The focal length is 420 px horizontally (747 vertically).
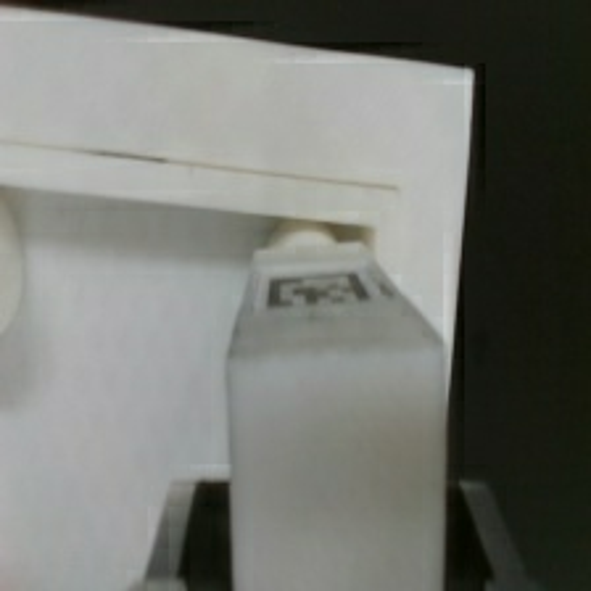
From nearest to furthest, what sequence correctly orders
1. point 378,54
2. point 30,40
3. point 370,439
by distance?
point 370,439
point 30,40
point 378,54

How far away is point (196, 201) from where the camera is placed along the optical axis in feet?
0.40

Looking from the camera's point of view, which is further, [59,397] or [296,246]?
[59,397]

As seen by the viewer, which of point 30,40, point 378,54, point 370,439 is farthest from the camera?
point 378,54

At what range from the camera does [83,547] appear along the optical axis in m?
0.16

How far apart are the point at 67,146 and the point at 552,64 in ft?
0.52

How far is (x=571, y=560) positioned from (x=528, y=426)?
0.04m

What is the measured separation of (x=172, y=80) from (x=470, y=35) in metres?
0.10

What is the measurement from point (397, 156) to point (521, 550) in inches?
4.57

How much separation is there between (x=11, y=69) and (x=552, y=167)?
176mm

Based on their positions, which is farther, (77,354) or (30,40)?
(77,354)

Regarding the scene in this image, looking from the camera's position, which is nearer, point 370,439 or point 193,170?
point 370,439

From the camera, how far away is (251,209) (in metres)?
0.12

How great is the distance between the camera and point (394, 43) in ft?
0.47

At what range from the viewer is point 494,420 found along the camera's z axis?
0.542 ft

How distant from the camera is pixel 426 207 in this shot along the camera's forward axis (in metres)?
0.12

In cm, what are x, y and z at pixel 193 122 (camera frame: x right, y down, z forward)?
(-3.0, -2.7, 11.8)

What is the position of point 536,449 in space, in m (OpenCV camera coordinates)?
(0.095, 0.036, 0.168)

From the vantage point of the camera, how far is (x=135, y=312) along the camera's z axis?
0.15m

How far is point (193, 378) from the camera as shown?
0.15 metres

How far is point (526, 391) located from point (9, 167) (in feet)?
0.60

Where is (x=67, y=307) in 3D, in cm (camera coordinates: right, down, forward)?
(-8.3, 0.3, 14.9)

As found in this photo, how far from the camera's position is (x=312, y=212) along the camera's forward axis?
123mm
